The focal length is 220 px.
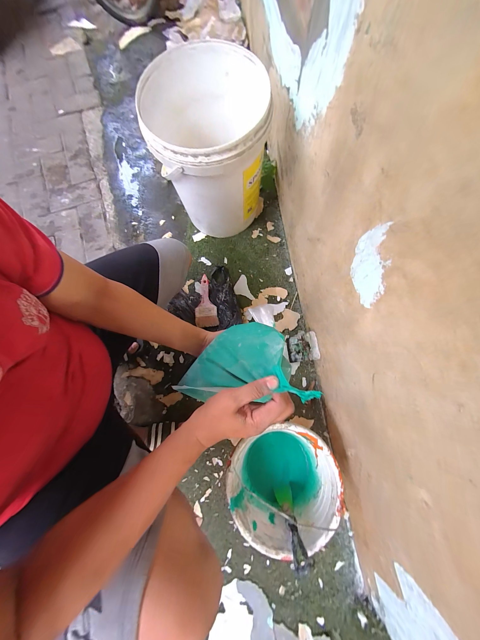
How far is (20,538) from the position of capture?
310 millimetres

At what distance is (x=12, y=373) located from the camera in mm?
224

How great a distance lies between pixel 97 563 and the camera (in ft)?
0.713

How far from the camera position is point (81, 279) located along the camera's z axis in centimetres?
34.7

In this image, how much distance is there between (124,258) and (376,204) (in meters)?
0.538

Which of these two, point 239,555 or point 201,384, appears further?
point 239,555

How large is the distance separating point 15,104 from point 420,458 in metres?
2.321

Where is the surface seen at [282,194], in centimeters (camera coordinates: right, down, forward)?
(15.0, -44.4, 77.8)

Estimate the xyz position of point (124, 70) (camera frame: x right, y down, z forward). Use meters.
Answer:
(-0.674, -1.455, 1.277)

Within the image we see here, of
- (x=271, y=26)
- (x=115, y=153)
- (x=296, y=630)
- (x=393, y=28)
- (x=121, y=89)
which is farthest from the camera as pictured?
(x=121, y=89)

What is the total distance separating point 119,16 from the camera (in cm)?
139.8

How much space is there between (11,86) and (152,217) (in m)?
1.391

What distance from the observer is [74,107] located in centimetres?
122.4

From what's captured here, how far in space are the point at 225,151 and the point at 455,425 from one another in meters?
0.607

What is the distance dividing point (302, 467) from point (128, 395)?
0.557m

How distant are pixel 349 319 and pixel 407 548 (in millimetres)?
393

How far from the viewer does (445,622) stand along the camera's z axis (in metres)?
0.301

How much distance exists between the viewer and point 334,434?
1.918 ft

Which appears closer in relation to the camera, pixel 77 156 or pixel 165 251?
pixel 165 251

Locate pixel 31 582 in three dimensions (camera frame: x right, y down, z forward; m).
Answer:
(-0.191, 0.241, 0.201)

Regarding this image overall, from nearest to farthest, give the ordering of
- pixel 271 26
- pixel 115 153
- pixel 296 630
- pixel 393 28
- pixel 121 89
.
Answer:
1. pixel 393 28
2. pixel 296 630
3. pixel 271 26
4. pixel 115 153
5. pixel 121 89

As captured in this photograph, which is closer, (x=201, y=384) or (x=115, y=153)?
(x=201, y=384)

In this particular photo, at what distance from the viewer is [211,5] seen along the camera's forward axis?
4.527ft
